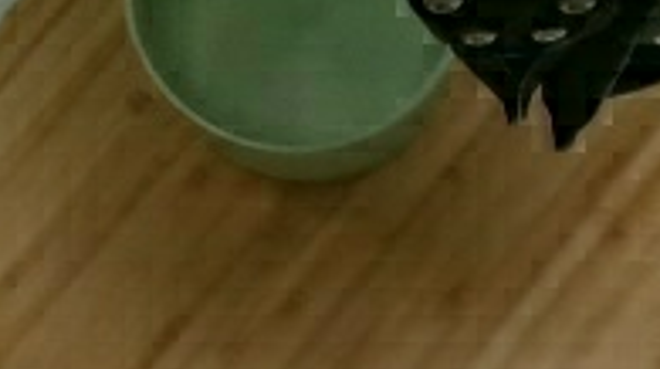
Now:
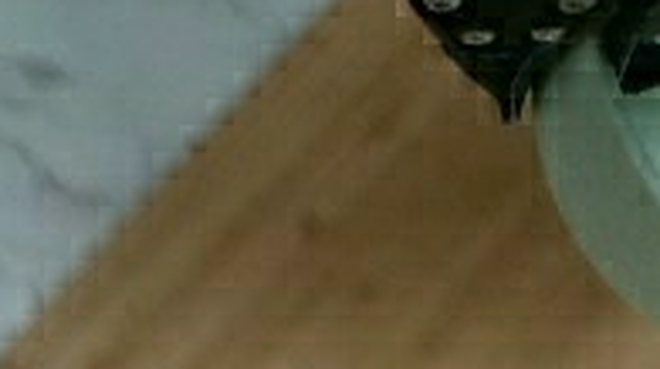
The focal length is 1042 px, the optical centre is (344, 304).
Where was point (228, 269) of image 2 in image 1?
[50, 156]
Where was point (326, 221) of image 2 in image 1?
[158, 100]
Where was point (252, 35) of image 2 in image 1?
out of view
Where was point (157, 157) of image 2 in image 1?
out of view
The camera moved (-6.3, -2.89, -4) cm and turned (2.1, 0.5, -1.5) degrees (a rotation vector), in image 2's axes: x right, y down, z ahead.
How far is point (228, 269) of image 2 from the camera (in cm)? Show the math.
Same point in image 1: (50, 156)
Lens distortion: small
Without the rotation = (50, 156) rotated by (-2.1, -0.5, 1.5) degrees = (45, 187)
Parallax in x = 45 - 228 = -183 px
Pixels from centre = 45 - 344 = -299 px
Depth = (focal length * move right - pixels from centre * move ahead) / parallax = (1042 * (-6.3) - (-299) * (-4)) / (-183) = (-6564.6 - 1196) / (-183) = -7760.6 / (-183) = 42.4 cm
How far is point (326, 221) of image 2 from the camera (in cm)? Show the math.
Same point in image 1: (158, 100)
Lens distortion: small
Without the rotation = (158, 100) rotated by (-2.1, -0.5, 1.5) degrees = (155, 134)
Parallax in x = 155 - 326 = -171 px
Pixels from centre = 155 - 344 = -189 px
Depth = (focal length * move right - pixels from centre * move ahead) / parallax = (1042 * (-6.3) - (-189) * (-4)) / (-171) = (-6564.6 - 756) / (-171) = -7320.6 / (-171) = 42.8 cm
